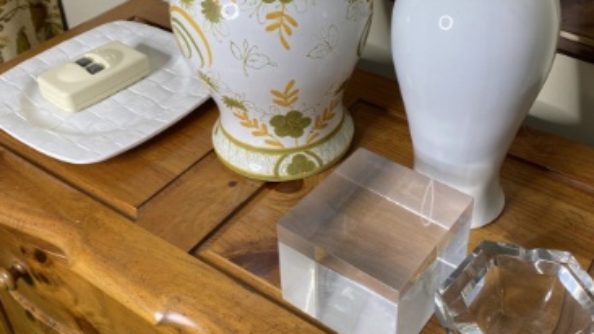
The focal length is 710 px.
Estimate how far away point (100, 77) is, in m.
0.84
